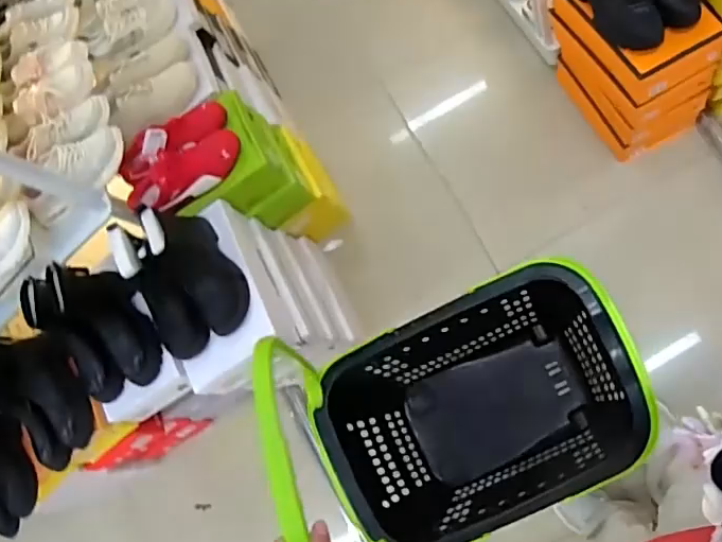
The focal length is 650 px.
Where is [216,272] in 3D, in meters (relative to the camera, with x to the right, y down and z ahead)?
(-0.268, -0.004, 1.191)

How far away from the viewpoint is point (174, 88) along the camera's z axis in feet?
4.34

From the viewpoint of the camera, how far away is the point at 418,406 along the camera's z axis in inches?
54.97

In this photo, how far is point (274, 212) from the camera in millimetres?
1417

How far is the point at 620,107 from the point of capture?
48.81 inches

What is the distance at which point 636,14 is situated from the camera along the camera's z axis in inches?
38.51

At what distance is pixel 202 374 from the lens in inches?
47.42

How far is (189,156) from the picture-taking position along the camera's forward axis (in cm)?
124.3

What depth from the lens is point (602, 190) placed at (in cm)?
139.5

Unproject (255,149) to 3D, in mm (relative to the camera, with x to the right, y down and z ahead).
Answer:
(-215, -246, 1292)

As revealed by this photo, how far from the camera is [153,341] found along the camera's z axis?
1.21m
